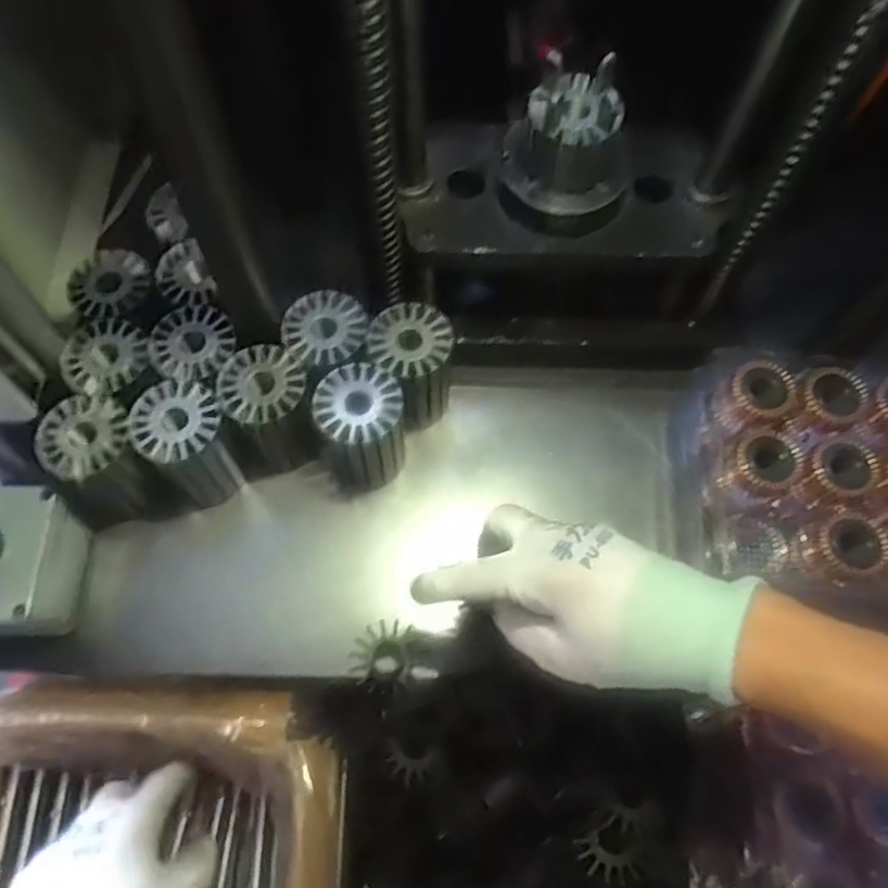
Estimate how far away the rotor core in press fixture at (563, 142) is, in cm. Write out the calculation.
Endpoints: (554, 49), (554, 233)
Real size ~ 10.6 cm
Size in the image = 233 - 49 = 184 px
Focal length ~ 750 px
Depth = focal length * real size / size in the image = 750 * 10.6 / 184 = 43.2 cm
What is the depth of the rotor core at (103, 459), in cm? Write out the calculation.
Endpoints: (68, 397), (123, 521)
Real size ~ 8.5 cm
Size in the image = sqrt((123 - 68)**2 + (521 - 397)**2) = 136 px
Depth = focal length * real size / size in the image = 750 * 8.5 / 136 = 46.9 cm
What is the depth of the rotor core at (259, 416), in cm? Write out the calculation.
Endpoints: (271, 344), (272, 472)
Real size ~ 8.2 cm
Size in the image = sqrt((272 - 271)**2 + (472 - 344)**2) = 128 px
Depth = focal length * real size / size in the image = 750 * 8.2 / 128 = 48.0 cm
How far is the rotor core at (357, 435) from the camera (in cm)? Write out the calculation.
Endpoints: (357, 361), (357, 493)
Real size ~ 8.4 cm
Size in the image = 493 - 361 = 132 px
Depth = focal length * real size / size in the image = 750 * 8.4 / 132 = 47.7 cm
